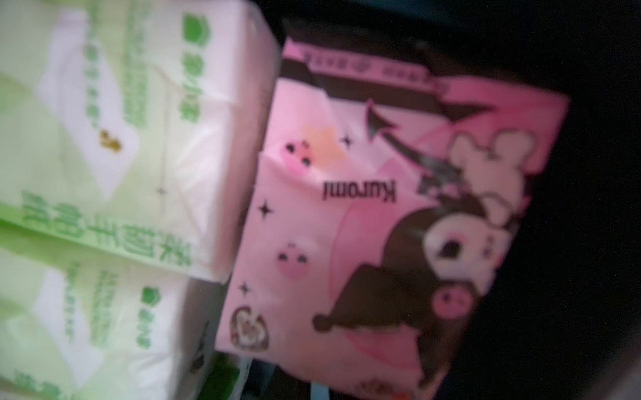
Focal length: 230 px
- Camera frame vertical offset sign from the tool axis for the pink packet at <381, 225>: up
- the pink packet at <381, 225> left or right of hand: right
- the pink packet at <381, 225> distance from lens: 1.8 inches
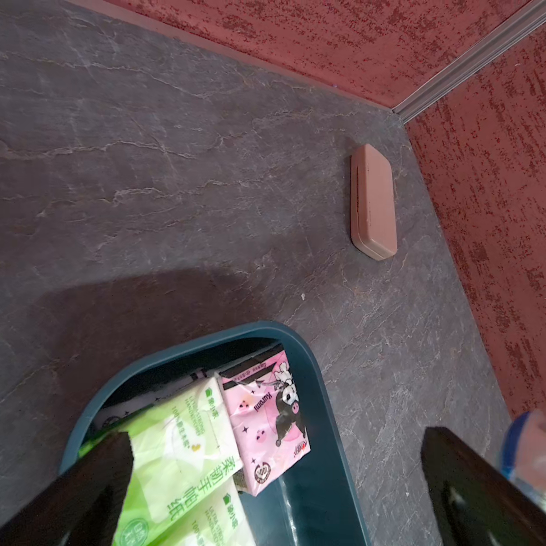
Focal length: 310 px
- the pink case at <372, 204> left or right of hand: right
- the pink case distance from lens: 16.8 inches
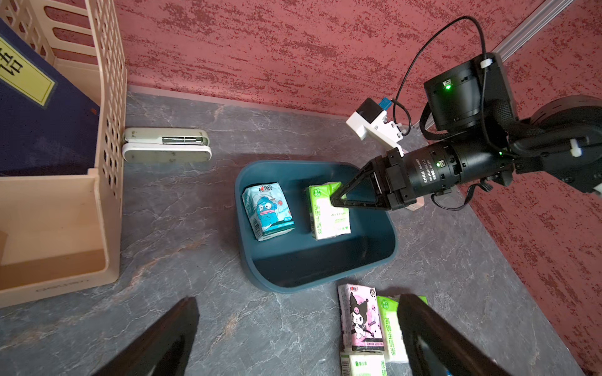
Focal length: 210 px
- the green-and-white packet at <326, 221> left or right of hand: right
- the green-and-white packet at <326, 221> distance from lens: 12.2 inches
